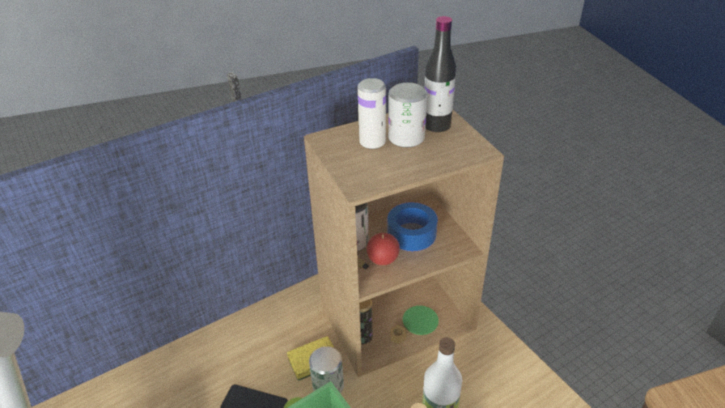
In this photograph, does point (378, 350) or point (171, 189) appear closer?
point (171, 189)

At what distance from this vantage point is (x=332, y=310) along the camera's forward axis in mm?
1465

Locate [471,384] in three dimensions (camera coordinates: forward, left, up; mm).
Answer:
(1387, -257, -425)

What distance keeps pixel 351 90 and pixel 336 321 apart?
0.566 metres

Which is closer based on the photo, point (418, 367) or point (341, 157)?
point (341, 157)

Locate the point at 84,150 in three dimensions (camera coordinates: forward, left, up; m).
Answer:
(1.118, 0.529, 0.102)

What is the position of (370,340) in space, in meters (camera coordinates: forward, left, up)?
(1.466, -0.019, -0.340)

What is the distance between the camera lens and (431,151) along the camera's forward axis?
46.16 inches

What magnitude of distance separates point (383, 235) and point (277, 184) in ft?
0.992

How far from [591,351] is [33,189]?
2.189 m

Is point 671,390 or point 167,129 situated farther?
point 671,390

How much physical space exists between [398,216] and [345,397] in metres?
0.440

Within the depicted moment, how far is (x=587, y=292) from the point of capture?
8.912 feet

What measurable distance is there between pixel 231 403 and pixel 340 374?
0.864 ft

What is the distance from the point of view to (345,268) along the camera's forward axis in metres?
1.214

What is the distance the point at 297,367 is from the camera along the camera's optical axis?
1399 millimetres

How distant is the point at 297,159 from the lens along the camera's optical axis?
139.9 cm

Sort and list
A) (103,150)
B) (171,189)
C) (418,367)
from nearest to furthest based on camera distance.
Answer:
1. (103,150)
2. (171,189)
3. (418,367)

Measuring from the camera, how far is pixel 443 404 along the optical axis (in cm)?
118.1

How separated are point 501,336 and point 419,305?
8.72 inches

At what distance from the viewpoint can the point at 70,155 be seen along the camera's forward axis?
110.5 centimetres

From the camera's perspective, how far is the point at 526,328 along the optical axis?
2570 mm

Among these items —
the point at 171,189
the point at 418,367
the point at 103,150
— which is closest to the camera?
the point at 103,150
